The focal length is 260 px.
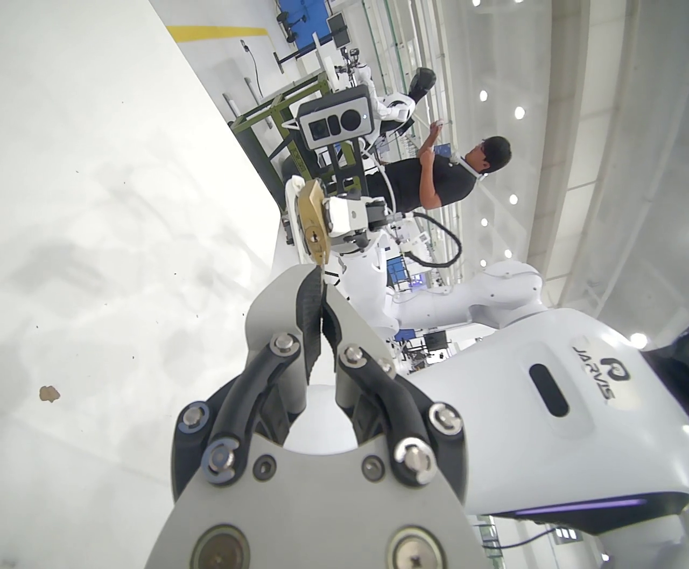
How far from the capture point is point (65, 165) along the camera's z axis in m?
0.23

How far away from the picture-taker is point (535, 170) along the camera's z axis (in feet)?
12.88

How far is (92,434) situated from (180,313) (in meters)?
0.15

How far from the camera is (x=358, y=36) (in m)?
4.45

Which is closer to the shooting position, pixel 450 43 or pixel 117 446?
pixel 117 446

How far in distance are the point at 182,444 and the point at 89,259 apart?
25.7cm

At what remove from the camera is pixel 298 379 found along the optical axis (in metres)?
0.09

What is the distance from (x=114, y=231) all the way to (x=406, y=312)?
0.53 metres

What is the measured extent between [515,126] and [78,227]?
553.9cm

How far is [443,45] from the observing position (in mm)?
4015

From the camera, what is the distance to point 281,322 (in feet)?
0.32

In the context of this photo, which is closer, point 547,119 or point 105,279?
point 105,279

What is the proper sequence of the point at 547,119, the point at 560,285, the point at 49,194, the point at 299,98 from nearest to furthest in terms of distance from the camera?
the point at 49,194 < the point at 299,98 < the point at 547,119 < the point at 560,285

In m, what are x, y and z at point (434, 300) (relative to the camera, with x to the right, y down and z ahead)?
(0.237, 0.028, 0.562)

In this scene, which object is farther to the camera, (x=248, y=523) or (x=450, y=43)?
(x=450, y=43)

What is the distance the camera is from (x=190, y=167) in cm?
40.1

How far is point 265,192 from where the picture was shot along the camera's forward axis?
2.132 feet

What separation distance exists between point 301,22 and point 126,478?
6179 millimetres

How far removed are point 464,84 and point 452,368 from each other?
5848 mm

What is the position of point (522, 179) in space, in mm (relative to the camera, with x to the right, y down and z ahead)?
(3372, -1850, 4231)

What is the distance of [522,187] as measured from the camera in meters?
4.31

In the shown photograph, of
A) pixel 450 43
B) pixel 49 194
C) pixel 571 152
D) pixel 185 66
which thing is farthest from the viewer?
pixel 450 43

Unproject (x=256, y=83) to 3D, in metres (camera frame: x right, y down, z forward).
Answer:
(-0.731, -2.141, 2.616)
